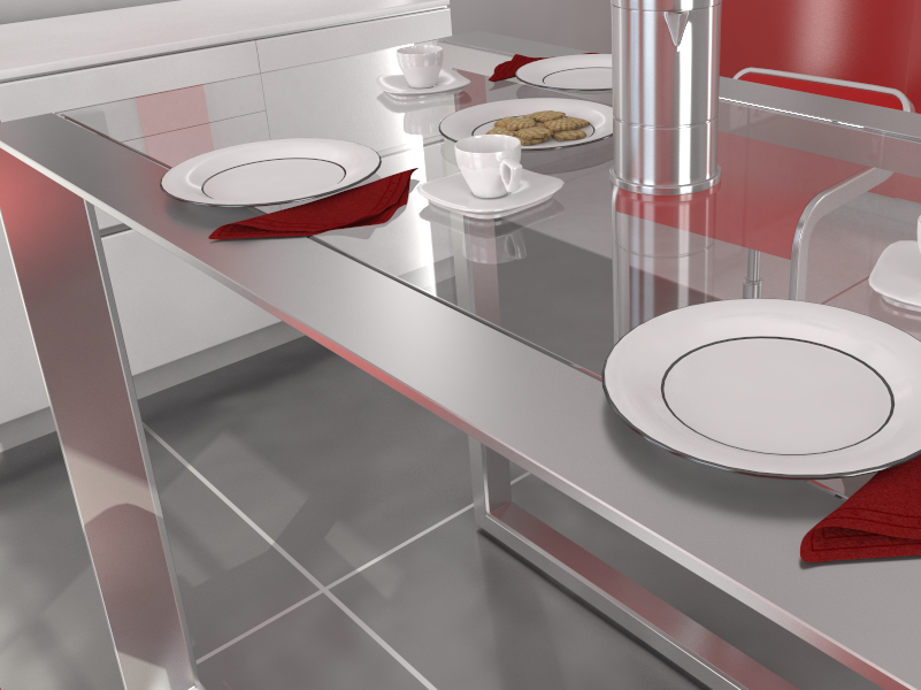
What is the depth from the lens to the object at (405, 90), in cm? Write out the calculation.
Edge pixels: (381, 89), (469, 80)
Actual span across the view ≈ 12.0 cm
Span in pixels = √((469 - 381)² + (89 - 80)²) = 88 px
Focal length ≈ 1020 px
Depth = focal length · actual span / span in pixels = 1020 · 12.0 / 88 = 139.1 cm
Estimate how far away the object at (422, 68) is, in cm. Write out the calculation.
Edge pixels: (397, 60), (442, 60)
Actual span across the view ≈ 6.2 cm
Span in pixels = 442 - 397 = 45 px
Depth = focal length · actual span / span in pixels = 1020 · 6.2 / 45 = 140.5 cm
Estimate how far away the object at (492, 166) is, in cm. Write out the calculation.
Edge pixels: (457, 165), (521, 165)
Actual span across the view ≈ 6.0 cm
Span in pixels = 521 - 457 = 64 px
Depth = focal length · actual span / span in pixels = 1020 · 6.0 / 64 = 95.6 cm
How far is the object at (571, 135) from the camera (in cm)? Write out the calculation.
Edge pixels: (553, 137), (586, 133)
Actual span across the view ≈ 3.8 cm
Span in pixels = √((586 - 553)² + (137 - 133)²) = 33 px
Depth = focal length · actual span / span in pixels = 1020 · 3.8 / 33 = 117.5 cm
